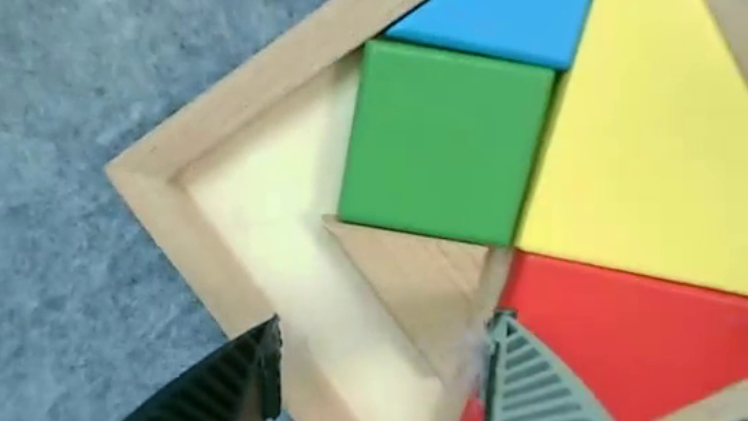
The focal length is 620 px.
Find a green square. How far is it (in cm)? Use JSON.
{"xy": [449, 123], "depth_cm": 11.8}
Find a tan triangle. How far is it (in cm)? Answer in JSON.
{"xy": [439, 286], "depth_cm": 12.9}
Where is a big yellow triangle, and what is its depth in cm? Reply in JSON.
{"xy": [640, 190], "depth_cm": 11.9}
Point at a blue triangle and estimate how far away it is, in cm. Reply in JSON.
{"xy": [518, 7], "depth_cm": 11.1}
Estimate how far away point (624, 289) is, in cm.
12.4
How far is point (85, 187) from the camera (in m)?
0.138
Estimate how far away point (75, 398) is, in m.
0.154
